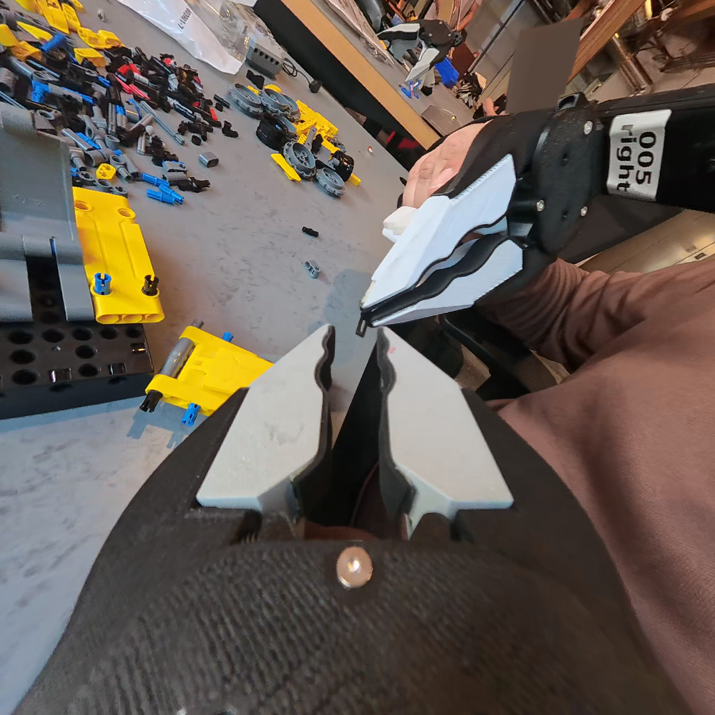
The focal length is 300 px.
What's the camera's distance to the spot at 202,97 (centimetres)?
29.7 centimetres
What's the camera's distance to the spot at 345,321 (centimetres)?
25.6 centimetres
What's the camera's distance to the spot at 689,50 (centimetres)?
402.7 centimetres
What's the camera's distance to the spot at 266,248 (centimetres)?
24.5 centimetres
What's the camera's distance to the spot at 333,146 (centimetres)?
40.3 centimetres
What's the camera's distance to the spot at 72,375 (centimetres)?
11.0 centimetres
